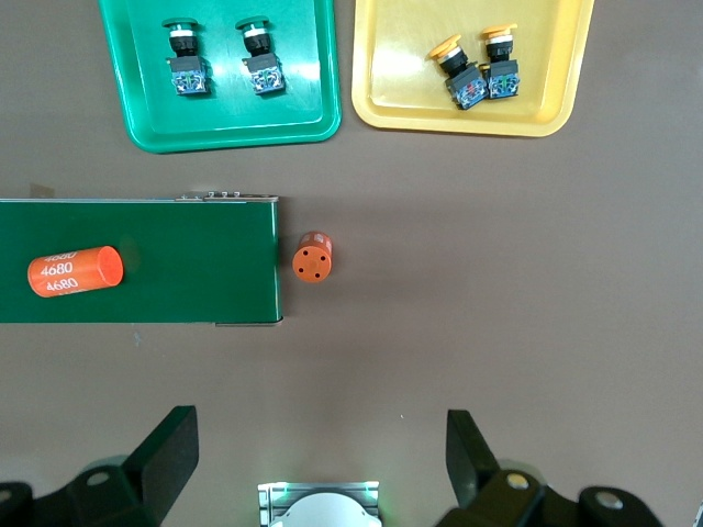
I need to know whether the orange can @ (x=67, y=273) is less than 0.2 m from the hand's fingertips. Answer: nope
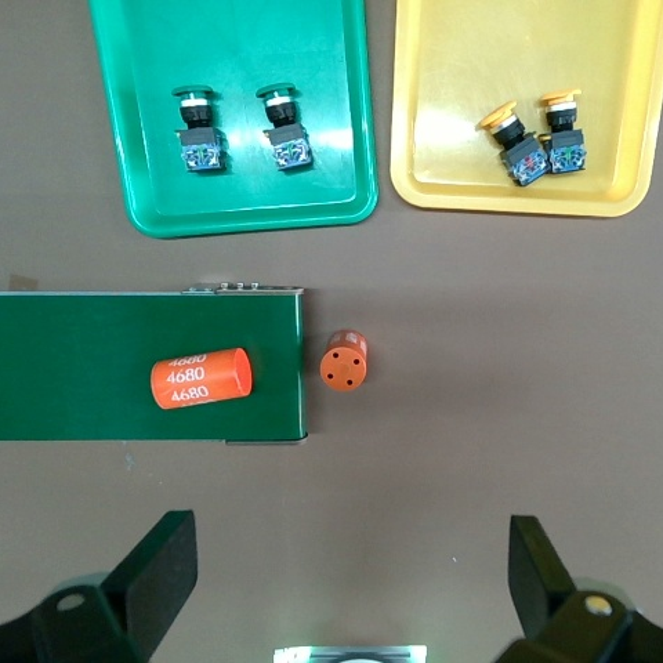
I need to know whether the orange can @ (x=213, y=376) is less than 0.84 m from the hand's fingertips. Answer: yep
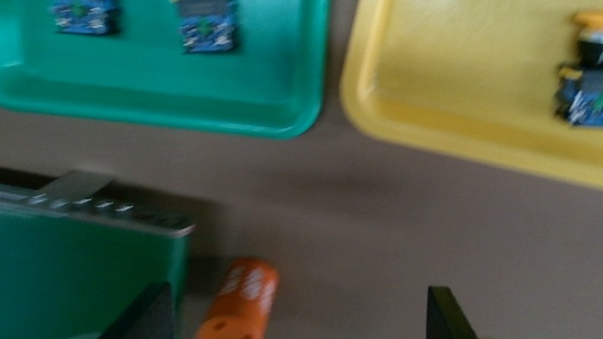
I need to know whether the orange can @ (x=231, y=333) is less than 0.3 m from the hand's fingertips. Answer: yep
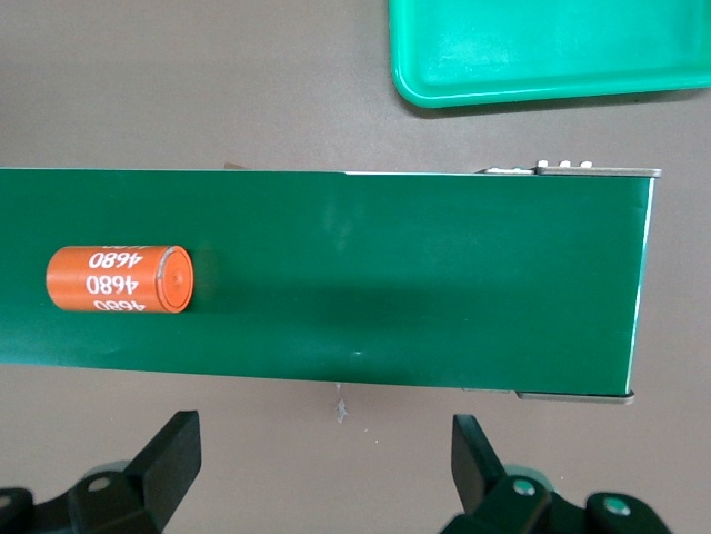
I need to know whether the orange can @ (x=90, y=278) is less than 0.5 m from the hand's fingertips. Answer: yep
